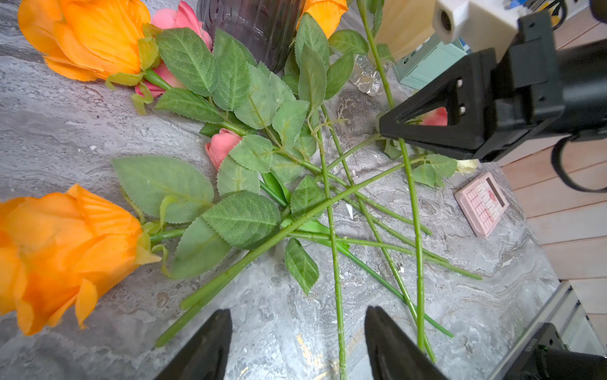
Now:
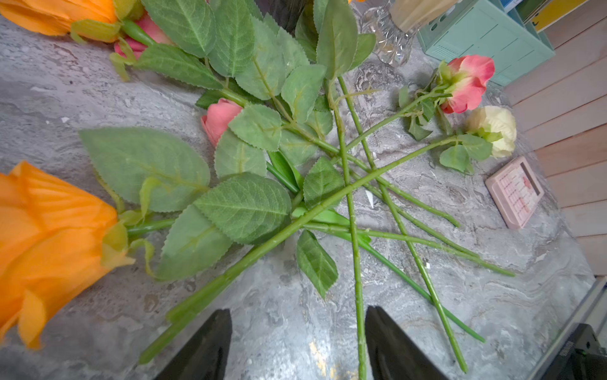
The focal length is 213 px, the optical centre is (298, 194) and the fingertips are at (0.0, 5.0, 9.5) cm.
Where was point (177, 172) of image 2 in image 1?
[187, 191]
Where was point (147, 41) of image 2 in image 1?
[164, 86]
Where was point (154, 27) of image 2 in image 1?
[169, 74]
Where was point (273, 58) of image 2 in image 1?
[265, 95]
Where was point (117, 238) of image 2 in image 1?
[145, 242]
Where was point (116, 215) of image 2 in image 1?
[140, 225]
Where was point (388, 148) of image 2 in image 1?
[366, 167]
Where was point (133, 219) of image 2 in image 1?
[154, 229]
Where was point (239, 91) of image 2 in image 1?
[236, 122]
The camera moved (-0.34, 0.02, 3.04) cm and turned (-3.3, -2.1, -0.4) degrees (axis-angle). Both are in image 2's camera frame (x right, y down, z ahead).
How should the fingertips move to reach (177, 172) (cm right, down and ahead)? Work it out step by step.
Match in image 1: (187, 191)
Lens distortion: small
Without the rotation = (187, 191) rotated by (3.3, 2.1, 0.4) degrees = (197, 178)
Disparity in x = 197 - 177 = 20 px
Pixels from centre = 197 - 298 = -101 px
Depth = (focal length × move right - pixels from centre × move ahead) / disparity = (213 × (-0.34) - (-101) × 3.04) / 20 = (-72.42 - (-307.04)) / 20 = 234.62 / 20 = 11.7 cm
Right of the camera = (x - centre x) × depth / focal length = (177 - 298) × 11.7 / 213 = -6.6 cm
Down from the camera = (y - centre y) × depth / focal length = (172 - 194) × 11.7 / 213 = -1.2 cm
Offset = (right, down, depth) - fingertips = (-6.6, -1.2, 11.7) - (0.0, 5.0, 9.5) = (-6.6, -6.2, 2.2) cm
Between the fingers? no
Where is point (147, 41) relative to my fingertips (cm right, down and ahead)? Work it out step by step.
Match in image 1: (164, 86)
Lens distortion: small
Without the rotation = (164, 86) rotated by (3.3, 2.1, 0.4) degrees = (171, 72)
Disparity in y = 72 - 41 = 31 px
Pixels from centre = 72 - 194 = -122 px
Depth = (focal length × move down - pixels from centre × move ahead) / disparity = (213 × 0.02 - (-122) × 3.04) / 31 = (4.26 - (-370.88)) / 31 = 375.14 / 31 = 12.1 cm
Right of the camera ≈ -8.6 cm
Down from the camera ≈ -8.2 cm
Offset = (right, down, depth) - fingertips = (-8.6, -8.2, 12.1) - (0.0, 5.0, 9.5) = (-8.6, -13.2, 2.6) cm
Between the fingers? no
